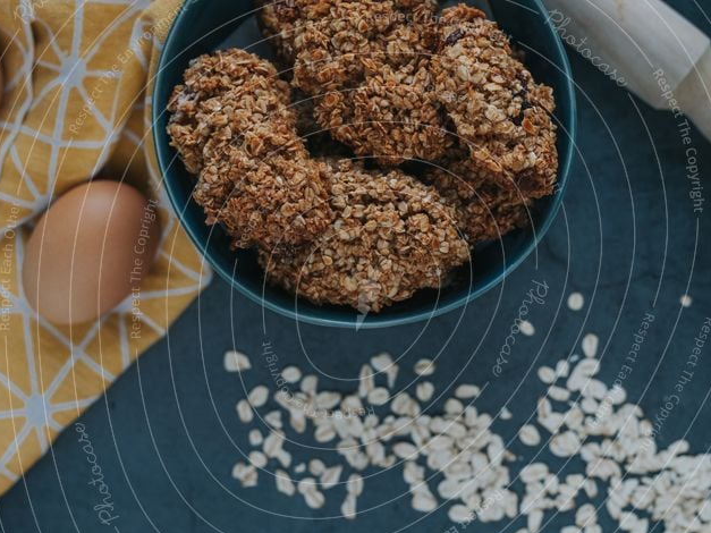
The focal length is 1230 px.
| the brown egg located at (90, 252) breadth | 4 centimeters |
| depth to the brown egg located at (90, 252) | 43 centimeters |
